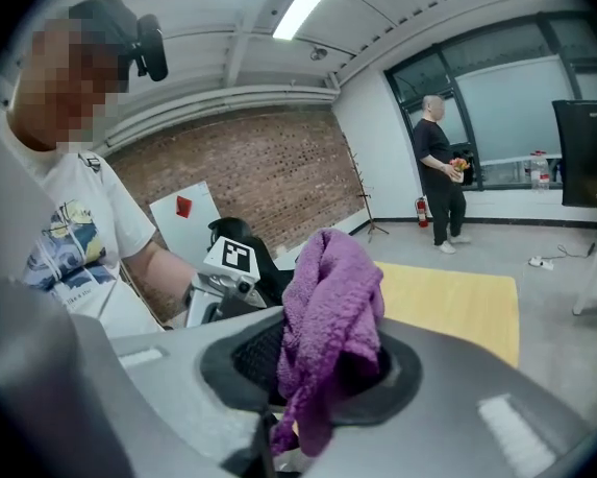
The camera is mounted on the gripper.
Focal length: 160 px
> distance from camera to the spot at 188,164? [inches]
about 59.0 inches
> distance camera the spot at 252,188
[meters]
about 1.874 meters
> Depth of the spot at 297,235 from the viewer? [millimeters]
about 2221 millimeters
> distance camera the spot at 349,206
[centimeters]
about 263.4 centimeters
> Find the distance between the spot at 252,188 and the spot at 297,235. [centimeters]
about 86.7 centimeters
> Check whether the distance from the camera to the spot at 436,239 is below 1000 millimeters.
no
